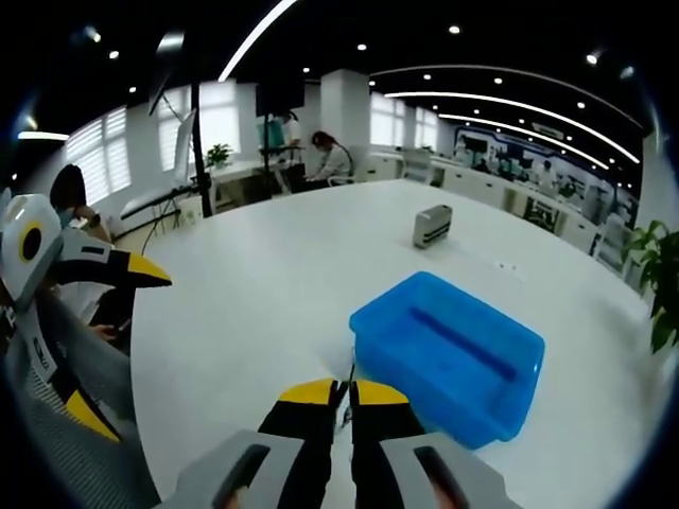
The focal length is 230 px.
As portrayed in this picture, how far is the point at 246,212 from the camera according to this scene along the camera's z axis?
0.60 meters

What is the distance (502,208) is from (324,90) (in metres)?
3.72

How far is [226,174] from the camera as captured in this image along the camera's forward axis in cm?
173.6

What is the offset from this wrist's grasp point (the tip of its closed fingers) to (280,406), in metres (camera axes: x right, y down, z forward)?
(-0.027, -0.011, -0.054)

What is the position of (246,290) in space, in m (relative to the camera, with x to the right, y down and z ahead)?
(-0.136, 0.027, 0.298)

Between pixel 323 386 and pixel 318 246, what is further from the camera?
pixel 318 246

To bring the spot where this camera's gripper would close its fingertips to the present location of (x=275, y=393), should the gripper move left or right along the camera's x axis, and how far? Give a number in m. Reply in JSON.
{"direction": "left", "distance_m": 0.064}

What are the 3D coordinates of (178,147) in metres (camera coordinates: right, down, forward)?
(-0.618, -0.466, 0.582)

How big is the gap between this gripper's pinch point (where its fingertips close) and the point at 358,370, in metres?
0.08

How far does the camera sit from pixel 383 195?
0.76 m

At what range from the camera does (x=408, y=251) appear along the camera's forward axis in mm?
398

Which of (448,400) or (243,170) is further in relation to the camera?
(243,170)

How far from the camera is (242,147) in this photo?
3.56 meters

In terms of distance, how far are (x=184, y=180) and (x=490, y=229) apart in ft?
3.04

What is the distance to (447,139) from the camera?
4.96 meters

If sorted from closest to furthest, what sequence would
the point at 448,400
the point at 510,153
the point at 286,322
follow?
the point at 448,400
the point at 286,322
the point at 510,153

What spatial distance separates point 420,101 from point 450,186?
13.553ft

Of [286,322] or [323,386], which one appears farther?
[286,322]

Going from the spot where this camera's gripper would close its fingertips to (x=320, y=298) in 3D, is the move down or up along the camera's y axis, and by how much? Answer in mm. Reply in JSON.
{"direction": "up", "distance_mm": 26}

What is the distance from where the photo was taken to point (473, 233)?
0.49 metres

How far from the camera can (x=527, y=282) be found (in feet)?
1.04

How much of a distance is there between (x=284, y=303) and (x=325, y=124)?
4.42 meters

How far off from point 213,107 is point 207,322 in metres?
4.56

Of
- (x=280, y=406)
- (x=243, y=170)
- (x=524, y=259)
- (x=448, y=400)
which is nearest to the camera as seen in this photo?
(x=280, y=406)

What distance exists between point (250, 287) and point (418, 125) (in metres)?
6.30

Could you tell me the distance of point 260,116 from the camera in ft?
5.01

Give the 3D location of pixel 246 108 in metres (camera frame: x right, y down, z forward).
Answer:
(-1.841, -3.131, 3.186)
